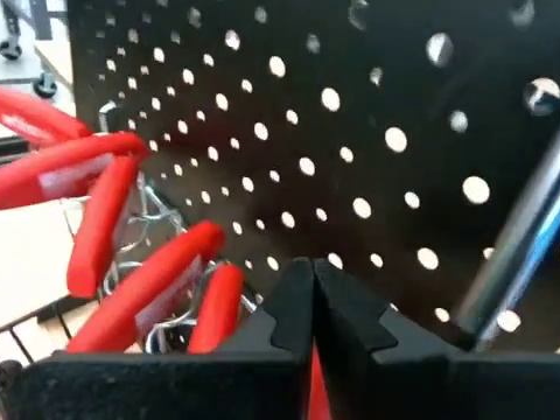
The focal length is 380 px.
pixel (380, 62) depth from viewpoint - 0.104 m.
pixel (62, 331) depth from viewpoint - 0.355 m.
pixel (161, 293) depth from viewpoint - 0.125 m.
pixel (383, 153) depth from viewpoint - 0.111 m.
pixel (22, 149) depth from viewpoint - 0.522 m.
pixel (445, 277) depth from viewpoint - 0.107 m.
